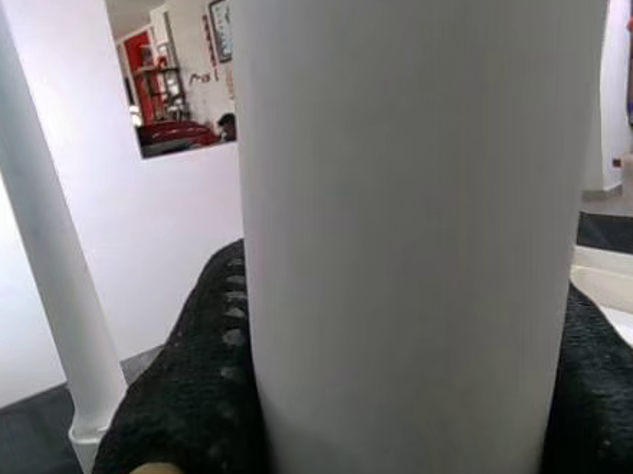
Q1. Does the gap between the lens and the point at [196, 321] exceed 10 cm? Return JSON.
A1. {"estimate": false}

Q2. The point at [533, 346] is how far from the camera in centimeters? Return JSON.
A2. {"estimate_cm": 5.5}

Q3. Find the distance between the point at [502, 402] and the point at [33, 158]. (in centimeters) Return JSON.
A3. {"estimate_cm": 38.1}

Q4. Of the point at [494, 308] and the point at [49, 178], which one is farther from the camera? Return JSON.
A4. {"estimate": "point at [49, 178]"}

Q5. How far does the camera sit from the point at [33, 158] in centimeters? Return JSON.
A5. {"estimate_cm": 37.3}

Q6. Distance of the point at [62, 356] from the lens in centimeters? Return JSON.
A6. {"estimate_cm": 39.5}

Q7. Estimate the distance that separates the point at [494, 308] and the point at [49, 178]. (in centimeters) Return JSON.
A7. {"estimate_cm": 38.3}

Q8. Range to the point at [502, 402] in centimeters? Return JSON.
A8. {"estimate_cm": 5.4}

